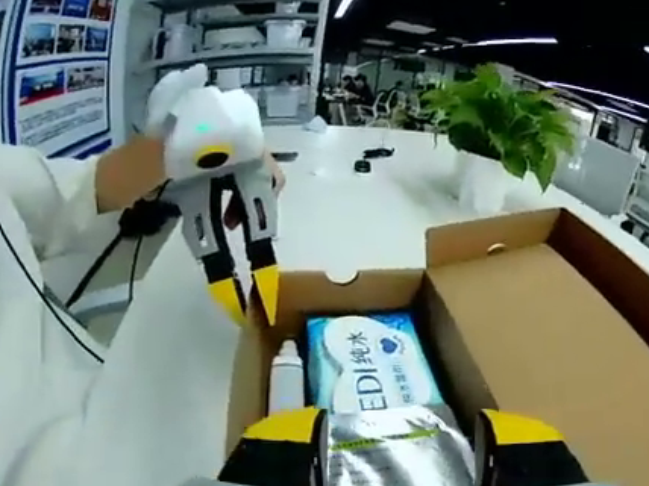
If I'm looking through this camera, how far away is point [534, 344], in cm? 17.8 centimetres
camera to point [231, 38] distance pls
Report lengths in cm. 320.8 centimetres
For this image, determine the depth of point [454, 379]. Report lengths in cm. 20.8 centimetres
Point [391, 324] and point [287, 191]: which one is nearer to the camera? point [391, 324]
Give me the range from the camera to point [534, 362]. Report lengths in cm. 16.6 centimetres
